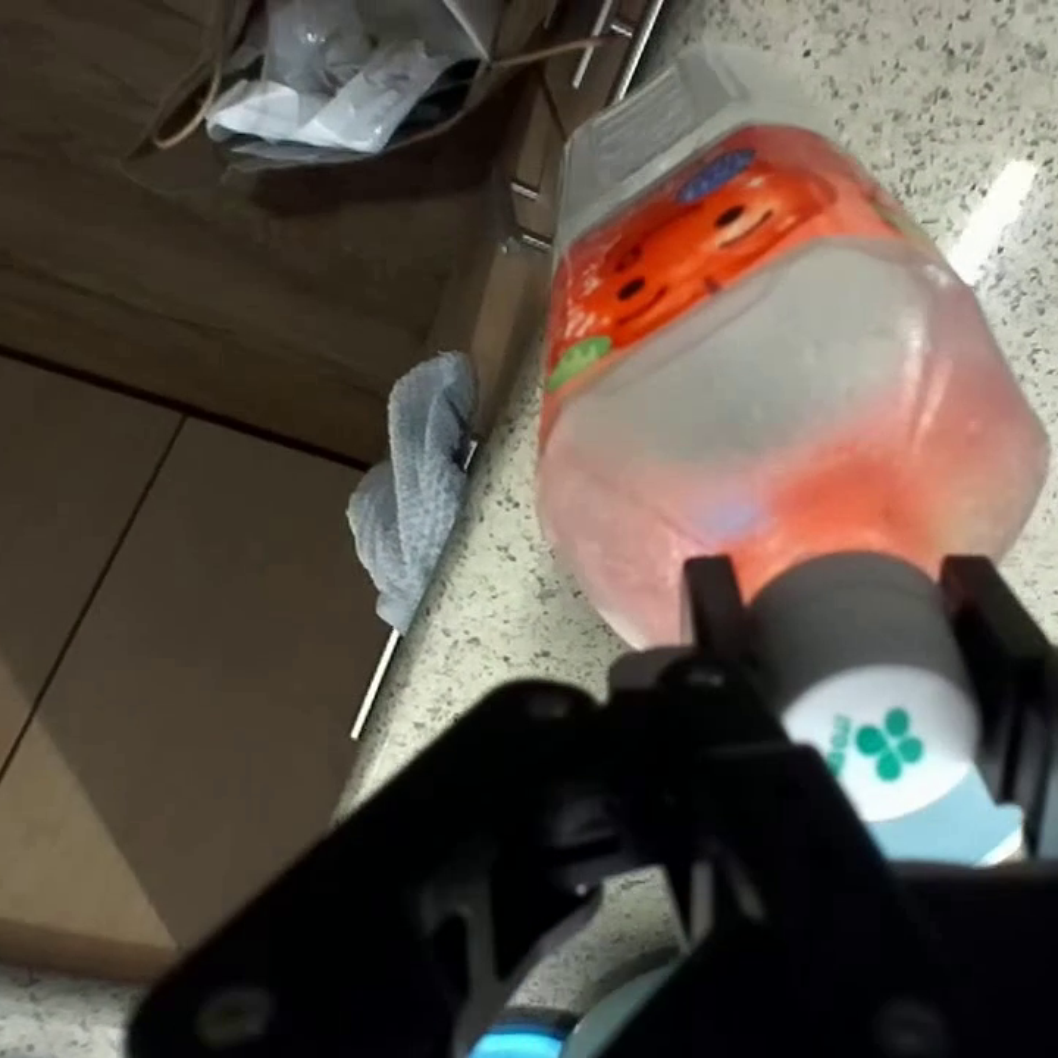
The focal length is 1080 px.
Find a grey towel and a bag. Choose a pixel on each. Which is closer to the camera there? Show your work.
Grey towel: pixel (418, 485), depth ≈ 55.2 cm
Bag: pixel (337, 74), depth ≈ 73.0 cm
Depths: 55.2 < 73.0
Closer: grey towel
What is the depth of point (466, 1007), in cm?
10.0
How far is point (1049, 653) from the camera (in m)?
0.136
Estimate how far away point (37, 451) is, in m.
1.033
